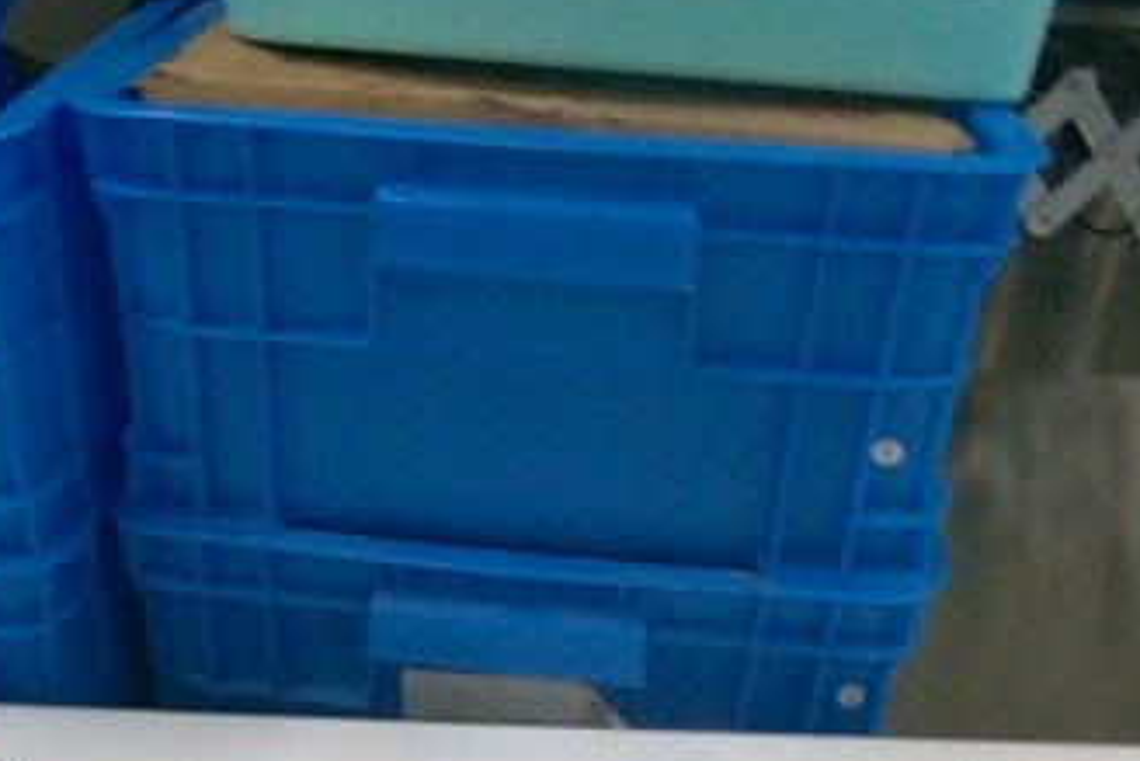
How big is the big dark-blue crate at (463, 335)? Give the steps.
Physical span ≈ 29.0 cm
Endpoints: (126, 330), (971, 343)
Span in pixels = √((971 − 126)² + (343 − 330)²) = 845 px
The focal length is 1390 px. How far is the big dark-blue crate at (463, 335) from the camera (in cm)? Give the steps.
Distance from the camera = focal length × physical span / span in pixels = 1390 × 29.0 / 845 = 47.7 cm
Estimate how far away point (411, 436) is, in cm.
49.8
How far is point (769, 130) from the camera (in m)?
0.476
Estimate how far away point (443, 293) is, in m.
0.467
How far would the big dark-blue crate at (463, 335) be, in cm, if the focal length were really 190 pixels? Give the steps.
Distance from the camera = focal length × physical span / span in pixels = 190 × 29.0 / 845 = 6.5 cm
